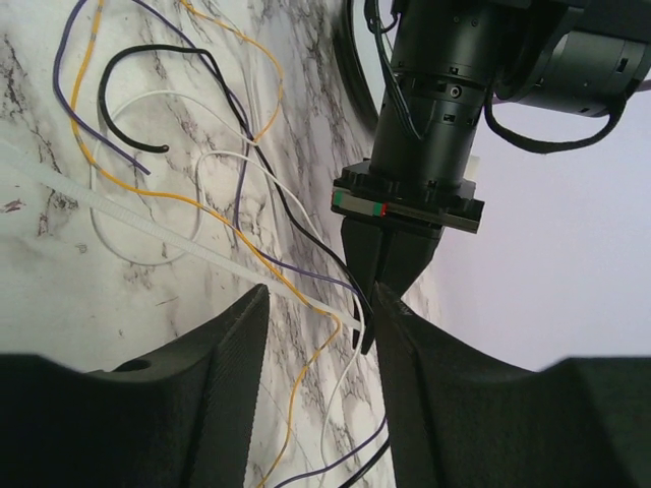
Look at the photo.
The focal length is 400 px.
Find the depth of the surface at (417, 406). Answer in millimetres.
81 mm or so.
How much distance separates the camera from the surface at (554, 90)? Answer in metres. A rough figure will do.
Approximately 0.21 m.
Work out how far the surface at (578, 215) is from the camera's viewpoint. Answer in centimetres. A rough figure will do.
Looks like 61 cm.
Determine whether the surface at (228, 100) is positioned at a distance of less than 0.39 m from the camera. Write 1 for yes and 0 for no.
1
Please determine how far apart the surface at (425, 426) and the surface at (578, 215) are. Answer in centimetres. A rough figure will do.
Roughly 66 cm in a straight line.
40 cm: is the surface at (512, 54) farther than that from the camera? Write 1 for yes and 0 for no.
0
